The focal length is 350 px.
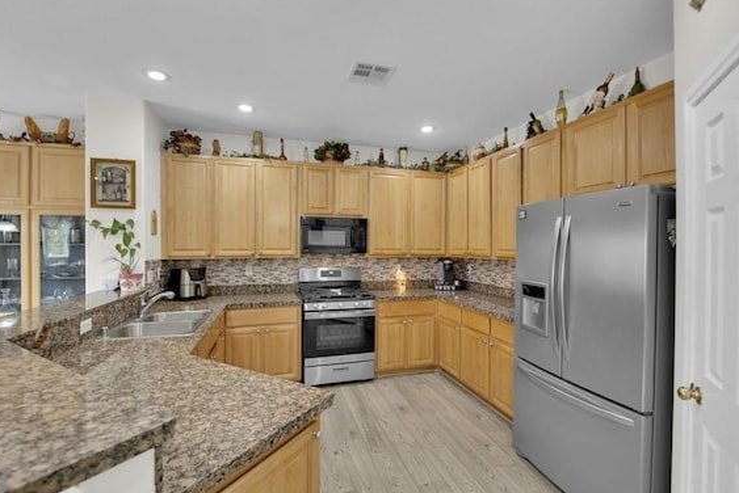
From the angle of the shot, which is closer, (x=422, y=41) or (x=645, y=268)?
(x=645, y=268)

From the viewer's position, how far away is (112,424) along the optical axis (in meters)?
0.60

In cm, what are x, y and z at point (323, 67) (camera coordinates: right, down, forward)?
(-31, -120, 237)

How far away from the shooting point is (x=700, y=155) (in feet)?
4.21

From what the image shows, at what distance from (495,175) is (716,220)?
2159mm

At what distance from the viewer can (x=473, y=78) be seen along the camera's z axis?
8.14 feet

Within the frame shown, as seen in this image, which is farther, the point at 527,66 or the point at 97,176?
the point at 97,176

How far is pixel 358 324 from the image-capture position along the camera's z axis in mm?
3581

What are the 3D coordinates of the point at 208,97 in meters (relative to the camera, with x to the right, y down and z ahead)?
(-1.29, -1.19, 2.84)

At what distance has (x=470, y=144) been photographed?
4.10 metres

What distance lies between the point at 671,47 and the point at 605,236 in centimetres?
127

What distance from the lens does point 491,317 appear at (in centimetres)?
291

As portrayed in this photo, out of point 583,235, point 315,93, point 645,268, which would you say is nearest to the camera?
point 645,268

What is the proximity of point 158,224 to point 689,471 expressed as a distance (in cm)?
385

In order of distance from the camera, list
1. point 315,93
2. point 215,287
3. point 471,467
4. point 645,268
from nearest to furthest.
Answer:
point 645,268 → point 471,467 → point 315,93 → point 215,287

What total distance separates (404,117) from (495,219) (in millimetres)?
1256

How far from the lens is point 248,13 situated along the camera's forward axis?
5.99ft

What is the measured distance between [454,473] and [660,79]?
8.99ft

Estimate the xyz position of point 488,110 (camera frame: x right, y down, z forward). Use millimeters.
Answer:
(1039, -1179, 3060)

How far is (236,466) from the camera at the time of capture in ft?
2.79

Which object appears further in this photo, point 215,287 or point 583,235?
point 215,287

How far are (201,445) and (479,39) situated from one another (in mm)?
2287

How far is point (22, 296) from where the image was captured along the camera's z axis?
3114 millimetres
